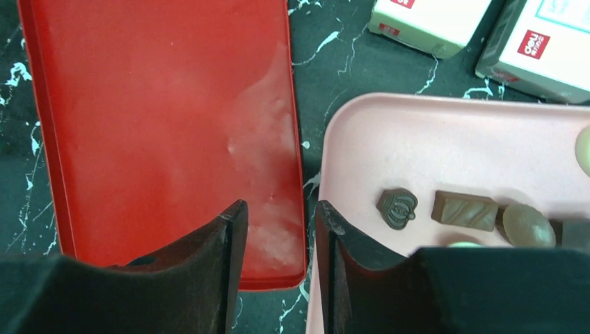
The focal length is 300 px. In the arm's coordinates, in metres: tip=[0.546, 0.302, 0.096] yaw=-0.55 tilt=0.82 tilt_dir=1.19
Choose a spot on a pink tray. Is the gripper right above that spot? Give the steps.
Pink tray: pixel (423, 144)
Going straight down, the gripper lands at: (301, 187)
Error right in the image ≈ 0.083 m
Error up in the image ≈ 0.031 m
Image right, in the arm's axes = (cos(yaw), sin(yaw)) = (cos(-0.55), sin(-0.55)) = (0.853, -0.523)
Image up, in the arm's axes = (-sin(yaw), cos(yaw)) = (0.523, 0.853)
Move = error right × image right + error up × image up = 0.083 × (0.853, -0.523) + 0.031 × (0.523, 0.853) = (0.087, -0.017) m
Goal = tip + move = (0.546, 0.302) + (0.087, -0.017) = (0.633, 0.285) m
Distance to move = √(0.087² + (-0.017)²) = 0.089 m
Lined up (within 0.02 m)? 0.089 ≥ 0.02, so no
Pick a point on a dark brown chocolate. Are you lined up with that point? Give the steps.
Dark brown chocolate: pixel (463, 210)
Going straight down, the gripper lands at: (301, 187)
Error right in the image ≈ 0.106 m
Error up in the image ≈ -0.012 m
Image right, in the arm's axes = (cos(yaw), sin(yaw)) = (cos(-0.55), sin(-0.55)) = (0.853, -0.523)
Image up, in the arm's axes = (-sin(yaw), cos(yaw)) = (0.523, 0.853)
Move = error right × image right + error up × image up = 0.106 × (0.853, -0.523) + (-0.012) × (0.523, 0.853) = (0.084, -0.066) m
Goal = tip + move = (0.546, 0.302) + (0.084, -0.066) = (0.630, 0.236) m
Distance to move = √(0.084² + (-0.066)²) = 0.107 m
Lined up (within 0.02 m)? 0.107 ≥ 0.02, so no
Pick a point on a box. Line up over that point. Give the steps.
Box: pixel (431, 24)
Going straight down, the gripper lands at: (301, 187)
Error right in the image ≈ 0.078 m
Error up in the image ≈ 0.095 m
Image right, in the arm's axes = (cos(yaw), sin(yaw)) = (cos(-0.55), sin(-0.55)) = (0.853, -0.523)
Image up, in the arm's axes = (-sin(yaw), cos(yaw)) = (0.523, 0.853)
Move = error right × image right + error up × image up = 0.078 × (0.853, -0.523) + 0.095 × (0.523, 0.853) = (0.116, 0.040) m
Goal = tip + move = (0.546, 0.302) + (0.116, 0.040) = (0.662, 0.342) m
Distance to move = √(0.116² + 0.040²) = 0.123 m
Lined up already (within 0.02 m)? 0.123 ≥ 0.02, so no
